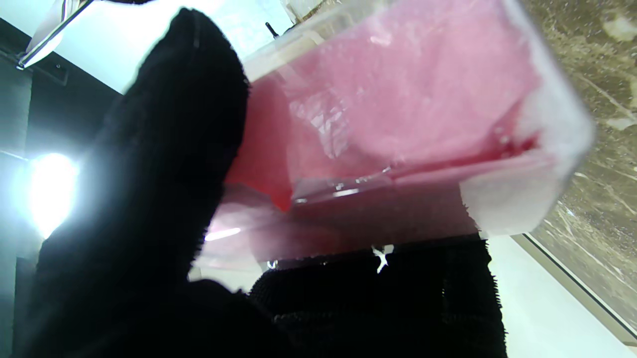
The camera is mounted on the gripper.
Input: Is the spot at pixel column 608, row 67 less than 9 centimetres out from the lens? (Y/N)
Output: N
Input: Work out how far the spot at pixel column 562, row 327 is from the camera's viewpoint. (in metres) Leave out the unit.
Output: 0.377
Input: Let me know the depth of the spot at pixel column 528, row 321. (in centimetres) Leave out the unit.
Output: 39.6
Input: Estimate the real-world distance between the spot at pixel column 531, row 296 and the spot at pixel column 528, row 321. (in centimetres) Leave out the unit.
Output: 3.7
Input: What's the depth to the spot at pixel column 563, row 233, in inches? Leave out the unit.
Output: 11.4
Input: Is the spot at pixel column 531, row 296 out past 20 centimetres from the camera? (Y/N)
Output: Y
